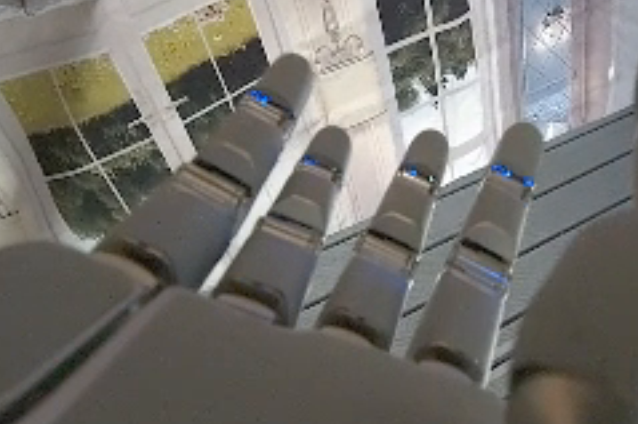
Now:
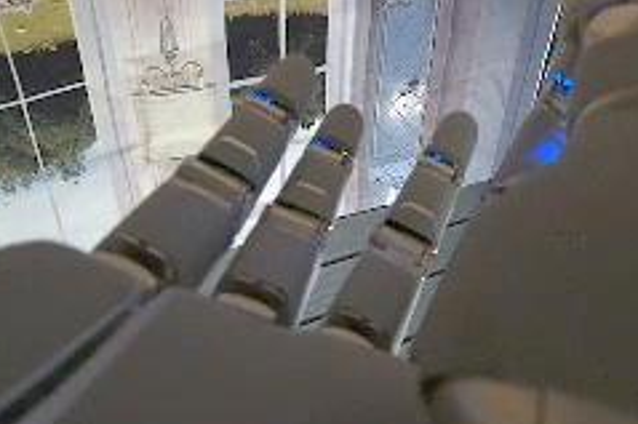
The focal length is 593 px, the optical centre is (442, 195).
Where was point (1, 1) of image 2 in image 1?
[201, 15]
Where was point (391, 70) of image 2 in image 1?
[532, 3]
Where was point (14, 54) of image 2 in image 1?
[216, 58]
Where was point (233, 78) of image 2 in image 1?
[388, 43]
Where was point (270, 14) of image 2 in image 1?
out of view
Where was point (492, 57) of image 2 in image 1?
out of view
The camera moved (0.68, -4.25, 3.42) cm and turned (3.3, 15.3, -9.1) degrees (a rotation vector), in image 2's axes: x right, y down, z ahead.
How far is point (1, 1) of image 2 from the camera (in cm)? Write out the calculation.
Match in image 1: (201, 15)
Lens distortion: small, but non-square pixels can throw off triangulation
Depth ≈ 66.1 cm
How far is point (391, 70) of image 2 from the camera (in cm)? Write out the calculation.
Match in image 1: (532, 3)
Lens distortion: small, but non-square pixels can throw off triangulation
Depth ≈ 104.8 cm
